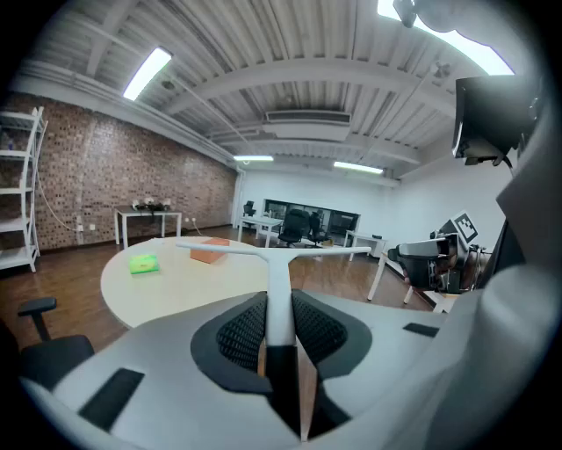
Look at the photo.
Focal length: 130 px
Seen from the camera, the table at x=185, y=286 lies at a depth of 43 centimeters.
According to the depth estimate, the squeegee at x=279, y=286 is 11 centimeters from the camera.
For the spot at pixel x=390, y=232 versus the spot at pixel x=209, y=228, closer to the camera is the spot at pixel x=390, y=232.
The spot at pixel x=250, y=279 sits 58 centimeters from the camera.
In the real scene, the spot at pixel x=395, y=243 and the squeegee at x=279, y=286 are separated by 452 centimeters, point to point.
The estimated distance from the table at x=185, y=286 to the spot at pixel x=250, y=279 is 28 centimeters.
